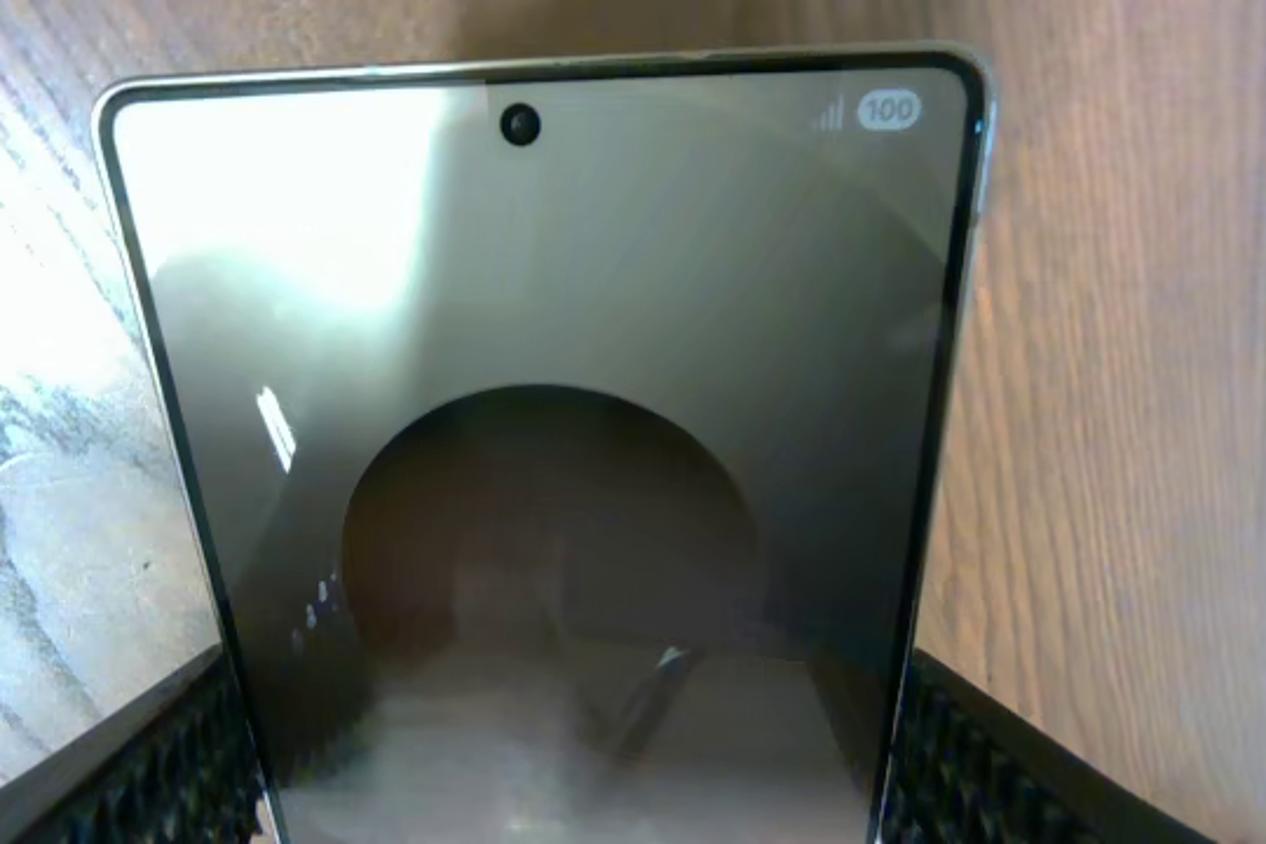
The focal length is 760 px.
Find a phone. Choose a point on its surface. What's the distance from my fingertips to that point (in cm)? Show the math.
Where the fingertips would meet: at (576, 693), depth ≈ 9.5 cm
Phone: at (549, 294), depth ≈ 7.3 cm
Forward = object depth − fingertip depth = 7.3 − 9.5 = -2.2 cm
Right of the fingertips ≈ -0.2 cm
Down from the fingertips ≈ -4.6 cm
Total distance = √(forward² + right² + down²) = √((-2.2)² + (-0.2)² + (-4.6)²) = 5.1 cm
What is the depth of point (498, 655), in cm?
8.9
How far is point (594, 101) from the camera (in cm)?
6.7
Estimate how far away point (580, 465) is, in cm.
8.0
